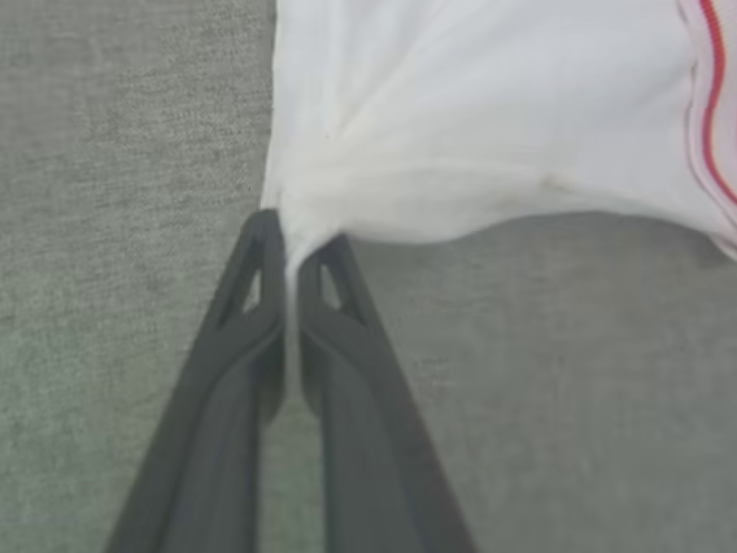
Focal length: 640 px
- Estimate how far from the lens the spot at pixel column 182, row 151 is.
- 14.6 centimeters
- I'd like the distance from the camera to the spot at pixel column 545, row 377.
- 14.9 centimeters
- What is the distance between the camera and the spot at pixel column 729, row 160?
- 15.5 centimeters
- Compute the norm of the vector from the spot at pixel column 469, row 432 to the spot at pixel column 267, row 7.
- 11.5 centimeters
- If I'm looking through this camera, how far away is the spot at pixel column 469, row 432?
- 14.6 centimeters
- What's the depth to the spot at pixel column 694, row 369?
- 15.4 centimeters
